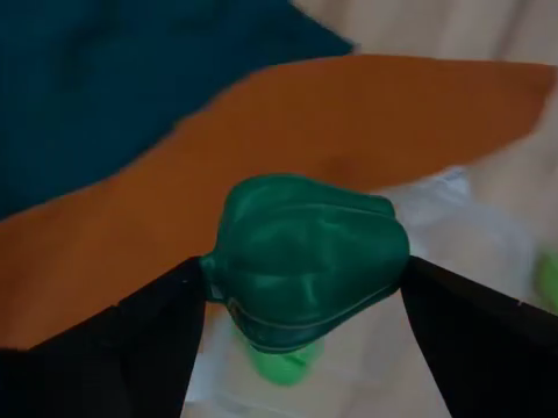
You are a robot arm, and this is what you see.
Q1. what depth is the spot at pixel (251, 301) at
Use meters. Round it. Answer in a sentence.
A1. From the lens, the spot at pixel (251, 301) is about 0.09 m away.

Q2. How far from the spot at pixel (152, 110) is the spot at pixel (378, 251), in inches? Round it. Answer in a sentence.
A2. As the crow flies, the spot at pixel (378, 251) to the spot at pixel (152, 110) is 8 in.

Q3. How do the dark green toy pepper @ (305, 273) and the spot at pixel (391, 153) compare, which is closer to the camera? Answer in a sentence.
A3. Of the dark green toy pepper @ (305, 273) and the spot at pixel (391, 153), the shallower in depth is the dark green toy pepper @ (305, 273).

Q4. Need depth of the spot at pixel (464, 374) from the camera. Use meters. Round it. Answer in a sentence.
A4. From where the picture was taken, the spot at pixel (464, 374) is about 0.08 m away.

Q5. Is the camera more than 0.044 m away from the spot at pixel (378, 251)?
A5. yes

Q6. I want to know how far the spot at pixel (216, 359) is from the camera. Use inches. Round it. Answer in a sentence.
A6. From where the picture was taken, the spot at pixel (216, 359) is about 11 in away.

